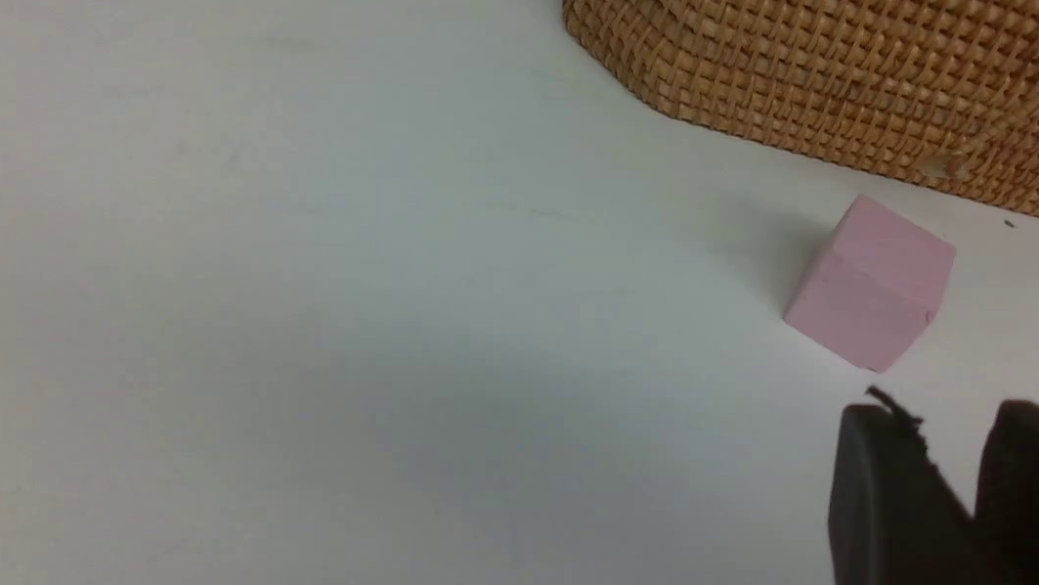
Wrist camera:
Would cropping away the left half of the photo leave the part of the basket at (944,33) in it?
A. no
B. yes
B. yes

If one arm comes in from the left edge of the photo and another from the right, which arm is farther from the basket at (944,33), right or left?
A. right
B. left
B. left

